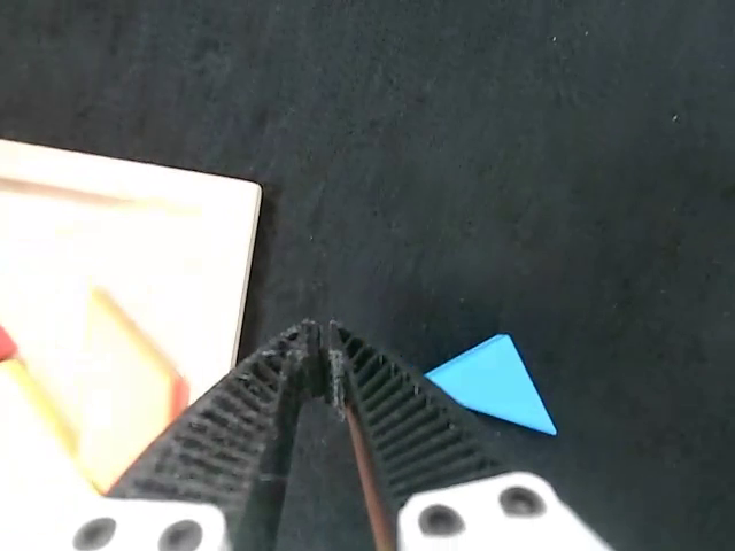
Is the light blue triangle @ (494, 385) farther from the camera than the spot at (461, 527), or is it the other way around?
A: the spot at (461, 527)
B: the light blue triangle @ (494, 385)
B
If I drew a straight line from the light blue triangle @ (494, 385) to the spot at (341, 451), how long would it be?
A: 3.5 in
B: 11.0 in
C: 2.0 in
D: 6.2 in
C
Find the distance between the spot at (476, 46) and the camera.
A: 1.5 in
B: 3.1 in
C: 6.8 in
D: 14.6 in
C
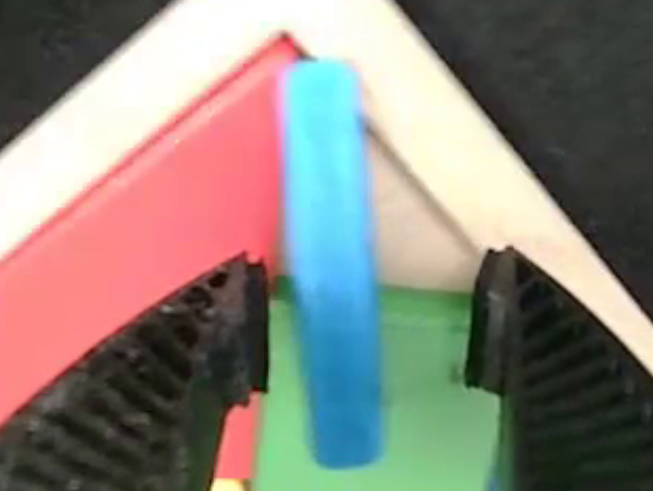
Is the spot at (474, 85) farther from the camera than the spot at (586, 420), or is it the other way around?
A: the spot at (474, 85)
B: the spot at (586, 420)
A
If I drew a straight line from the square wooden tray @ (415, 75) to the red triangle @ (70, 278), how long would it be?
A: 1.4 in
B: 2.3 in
B
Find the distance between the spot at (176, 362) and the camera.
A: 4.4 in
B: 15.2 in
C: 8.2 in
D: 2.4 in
A
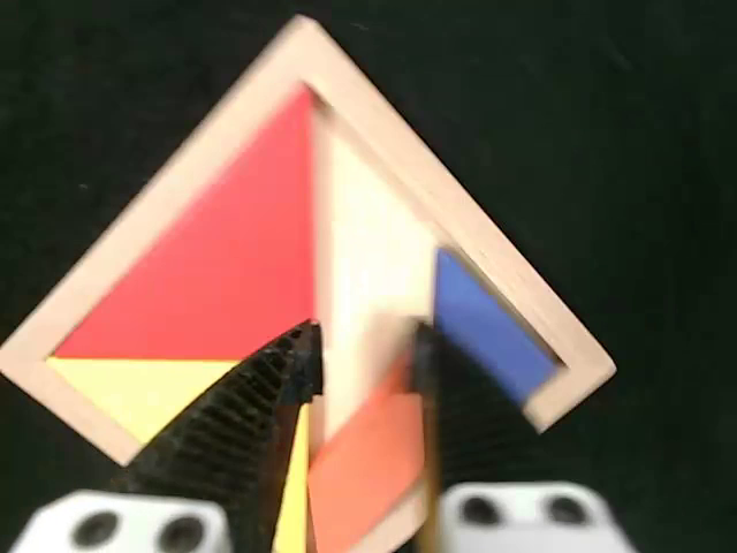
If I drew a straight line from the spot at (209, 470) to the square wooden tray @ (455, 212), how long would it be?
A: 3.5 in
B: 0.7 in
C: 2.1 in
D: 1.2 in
A
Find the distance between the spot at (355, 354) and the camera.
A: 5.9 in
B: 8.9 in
A
